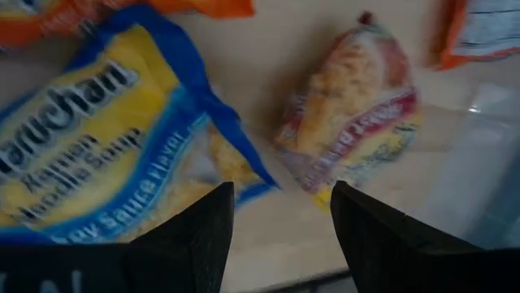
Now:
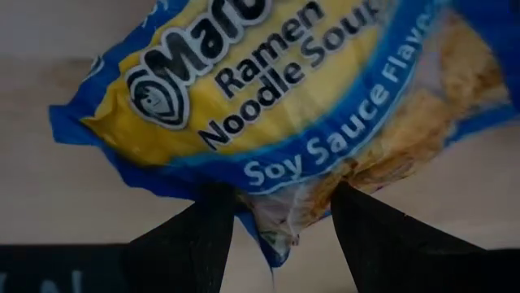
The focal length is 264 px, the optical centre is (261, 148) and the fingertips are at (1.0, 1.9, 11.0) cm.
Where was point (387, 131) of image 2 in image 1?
[160, 206]
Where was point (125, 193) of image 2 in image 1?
out of view
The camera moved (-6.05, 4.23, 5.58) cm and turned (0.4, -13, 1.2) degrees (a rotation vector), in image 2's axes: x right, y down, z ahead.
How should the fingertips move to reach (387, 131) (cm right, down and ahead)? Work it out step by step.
Same point in image 1: (160, 206)
Lens distortion: small
Without the rotation = (160, 206) rotated by (-0.4, 13, -1.2) degrees = (225, 206)
Parallax in x = 225 - 387 = -162 px
Pixels from centre = 225 - 261 = -36 px
Depth = (focal length · move right - pixels from centre · move ahead) / parallax = (264 · (-6.05) - (-36) · 5.58) / (-162) = (-1597.2 - (-200.88)) / (-162) = -1396.32 / (-162) = 8.6 cm
Right of the camera = (x - centre x) · depth / focal length = (387 - 261) · 8.6 / 264 = 4.1 cm
Down from the camera = (y - centre y) · depth / focal length = (131 - 148) · 8.6 / 264 = -0.6 cm
From the fingertips = (right, down, depth) - fingertips = (4.1, -0.6, 8.6) - (1.0, 1.9, 11.0) = (3.1, -2.5, -2.4) cm
Is that point where the fingertips would close? no
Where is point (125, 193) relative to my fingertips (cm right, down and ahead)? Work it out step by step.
Same point in image 1: out of view, so can't triangulate
Depth by eye ≈ 12.4 cm
Right of the camera = (x - centre x) · depth / focal length = (125 - 261) · 12.4 / 264 = -6.4 cm
Down from the camera = (y - centre y) · depth / focal length = (193 - 148) · 12.4 / 264 = 2.1 cm
From the fingertips = (right, down, depth) - fingertips = (-6.4, 2.1, 12.4) - (1.0, 1.9, 11.0) = (-7.4, 0.2, 1.4) cm
Is that point where the fingertips would close? no
